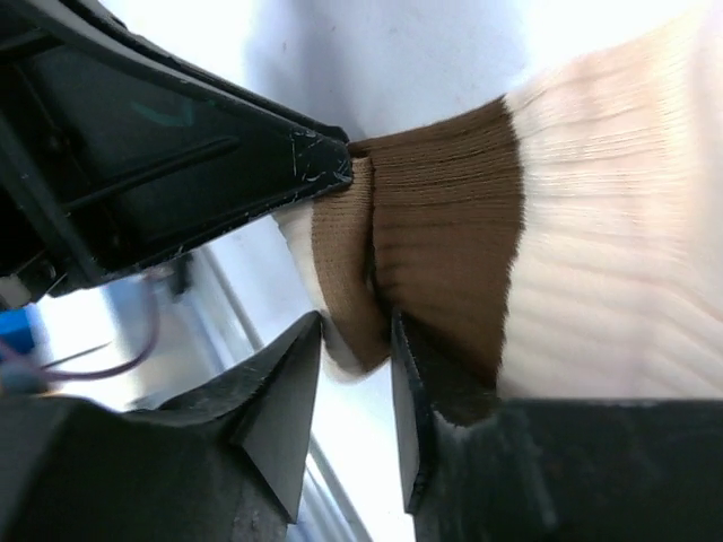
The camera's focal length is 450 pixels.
In this image, the depth of the point at (x=218, y=392) is roughly 8.2 centimetres.
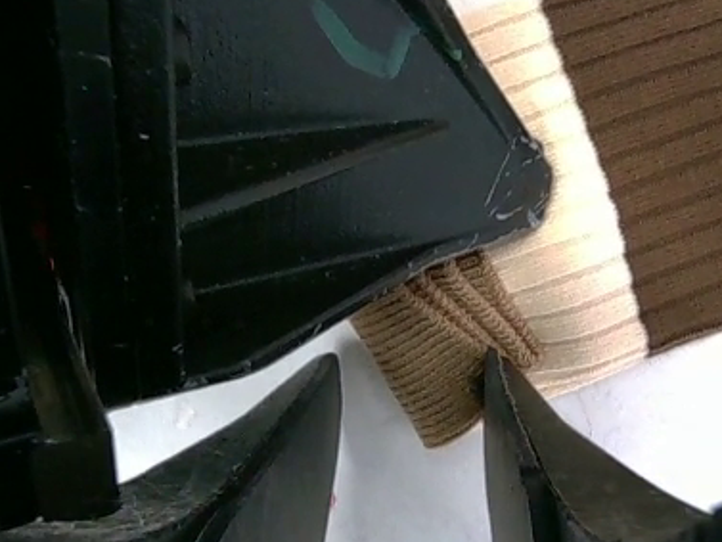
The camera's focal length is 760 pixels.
In this image, the depth of the point at (x=345, y=165) is roughly 10.4 centimetres.
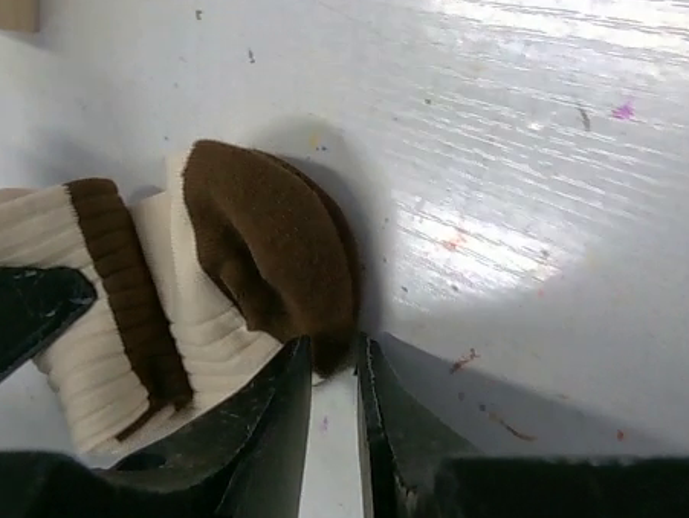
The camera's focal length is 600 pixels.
In this image, the depth of the point at (x=376, y=49) is roughly 13.6 centimetres.
